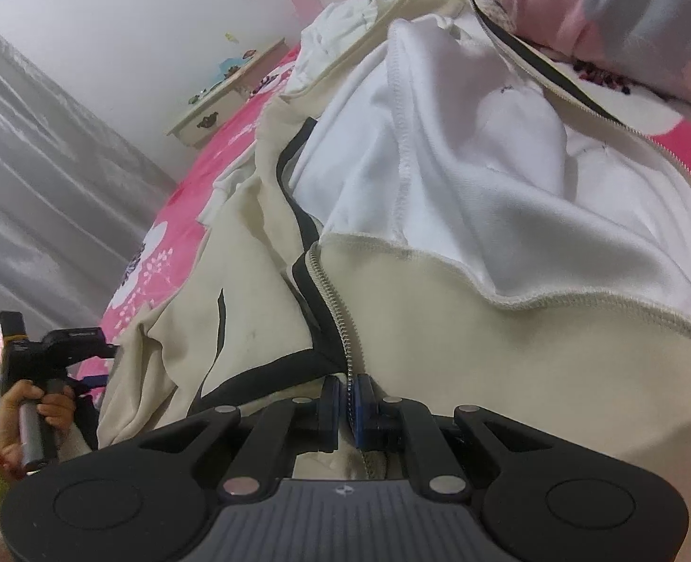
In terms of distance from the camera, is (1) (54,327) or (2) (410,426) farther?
(1) (54,327)

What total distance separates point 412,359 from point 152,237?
61.6 centimetres

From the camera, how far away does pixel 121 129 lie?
1242 mm

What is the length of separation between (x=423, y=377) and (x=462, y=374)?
0.017 metres

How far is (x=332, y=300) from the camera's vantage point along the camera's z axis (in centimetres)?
17.9

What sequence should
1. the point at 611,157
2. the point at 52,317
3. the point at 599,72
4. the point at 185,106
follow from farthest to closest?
the point at 185,106
the point at 52,317
the point at 599,72
the point at 611,157

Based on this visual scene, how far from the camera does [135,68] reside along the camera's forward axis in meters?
1.148

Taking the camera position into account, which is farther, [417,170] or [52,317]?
[52,317]

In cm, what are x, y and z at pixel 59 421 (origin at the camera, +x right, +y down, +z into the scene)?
(-31.0, 14.5, 26.7)

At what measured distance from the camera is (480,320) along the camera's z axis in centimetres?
13.3

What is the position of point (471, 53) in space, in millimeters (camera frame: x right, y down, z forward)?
(84, -155, 193)

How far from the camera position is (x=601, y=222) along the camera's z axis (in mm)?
96

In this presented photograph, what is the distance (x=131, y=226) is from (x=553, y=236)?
152.2 cm

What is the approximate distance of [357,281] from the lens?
7.21 inches

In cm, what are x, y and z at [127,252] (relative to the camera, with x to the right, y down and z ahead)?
(-90.1, -12.8, 127.2)

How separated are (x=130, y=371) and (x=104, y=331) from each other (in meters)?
0.308

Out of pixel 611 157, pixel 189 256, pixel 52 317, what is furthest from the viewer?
pixel 52 317

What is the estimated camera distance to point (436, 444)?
2.68 inches

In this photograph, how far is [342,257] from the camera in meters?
0.195

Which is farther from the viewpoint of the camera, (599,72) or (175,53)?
(175,53)

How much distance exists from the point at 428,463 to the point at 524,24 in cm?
37.8

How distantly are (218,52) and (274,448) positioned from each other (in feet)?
5.699

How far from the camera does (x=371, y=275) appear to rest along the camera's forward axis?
0.588 feet
